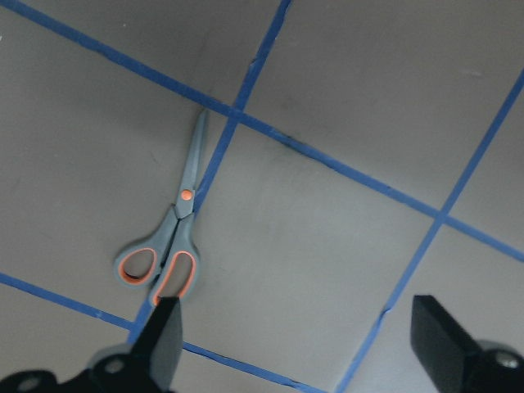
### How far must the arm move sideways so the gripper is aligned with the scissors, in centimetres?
Left 10.4 centimetres

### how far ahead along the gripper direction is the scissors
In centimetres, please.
20.8 centimetres

